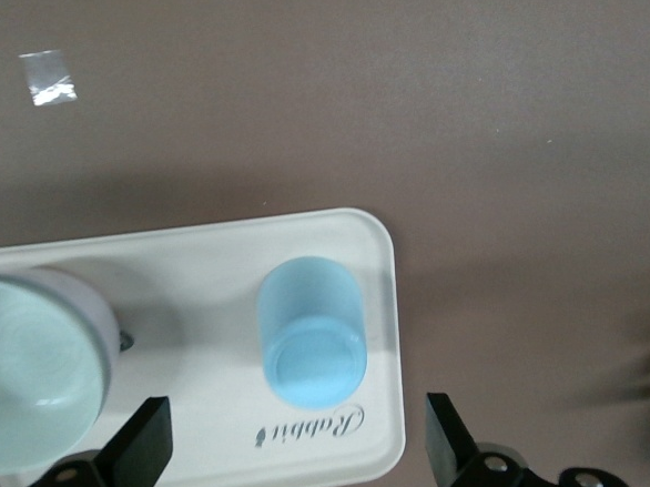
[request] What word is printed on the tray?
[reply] Rabbit
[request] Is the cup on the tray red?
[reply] No, the cup on the tray is light blue.
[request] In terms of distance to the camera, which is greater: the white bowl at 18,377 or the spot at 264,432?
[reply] the spot at 264,432
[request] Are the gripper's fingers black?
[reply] Yes, the gripper's fingers are black.
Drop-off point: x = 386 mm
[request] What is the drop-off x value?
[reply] The drop-off x value is 386 mm.
